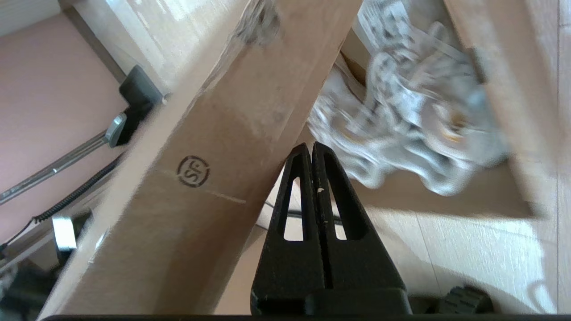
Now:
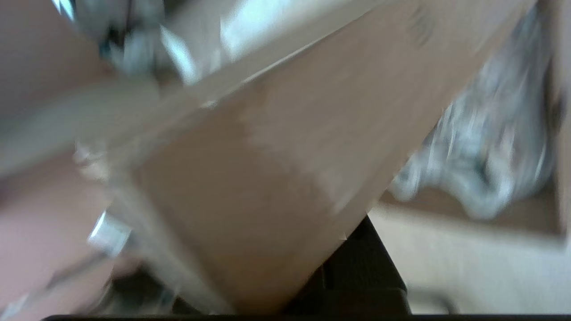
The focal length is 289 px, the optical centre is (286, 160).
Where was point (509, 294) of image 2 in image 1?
[412, 223]
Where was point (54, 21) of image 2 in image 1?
out of view
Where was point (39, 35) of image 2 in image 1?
out of view
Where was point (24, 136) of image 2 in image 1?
out of view
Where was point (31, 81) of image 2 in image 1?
out of view
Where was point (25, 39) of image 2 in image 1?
out of view
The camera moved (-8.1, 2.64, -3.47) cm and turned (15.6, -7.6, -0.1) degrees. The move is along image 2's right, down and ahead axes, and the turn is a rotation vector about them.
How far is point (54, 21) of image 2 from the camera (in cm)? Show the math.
Match in image 1: out of view, so can't triangulate
Depth by eye ≈ 122.3 cm
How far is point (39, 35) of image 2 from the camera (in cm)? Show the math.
Match in image 1: out of view, so can't triangulate
Depth by eye ≈ 119.2 cm
